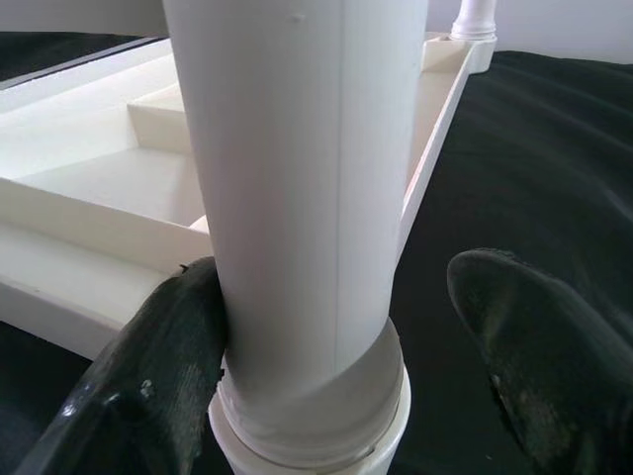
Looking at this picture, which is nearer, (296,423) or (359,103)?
(359,103)

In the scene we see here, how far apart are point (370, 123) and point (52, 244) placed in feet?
0.47

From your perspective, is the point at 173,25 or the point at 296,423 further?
the point at 296,423

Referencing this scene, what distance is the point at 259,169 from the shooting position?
60 millimetres

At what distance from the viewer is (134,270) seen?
0.14m

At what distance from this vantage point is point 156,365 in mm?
61

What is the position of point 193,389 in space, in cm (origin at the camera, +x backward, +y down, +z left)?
(-6.7, 2.6, 2.1)

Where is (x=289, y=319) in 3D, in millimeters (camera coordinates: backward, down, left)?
(-74, 16, 5)

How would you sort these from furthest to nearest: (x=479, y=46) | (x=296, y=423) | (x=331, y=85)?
1. (x=479, y=46)
2. (x=296, y=423)
3. (x=331, y=85)

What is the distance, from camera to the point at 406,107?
0.06m

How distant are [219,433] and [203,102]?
0.224 ft

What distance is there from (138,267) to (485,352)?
4.40 inches

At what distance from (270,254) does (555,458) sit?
2.21 inches

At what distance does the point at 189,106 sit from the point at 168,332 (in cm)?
3.6

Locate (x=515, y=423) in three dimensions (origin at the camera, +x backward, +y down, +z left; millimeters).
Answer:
(-73, 35, -36)

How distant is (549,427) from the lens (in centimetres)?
6.5

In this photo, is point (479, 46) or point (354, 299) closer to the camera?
point (354, 299)

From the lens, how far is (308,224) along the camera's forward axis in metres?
0.06

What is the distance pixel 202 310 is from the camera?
70 mm

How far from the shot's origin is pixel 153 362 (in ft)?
0.20

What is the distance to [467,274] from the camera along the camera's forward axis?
0.272 feet

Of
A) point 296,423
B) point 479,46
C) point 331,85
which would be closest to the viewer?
point 331,85

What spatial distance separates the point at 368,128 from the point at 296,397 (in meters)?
0.06
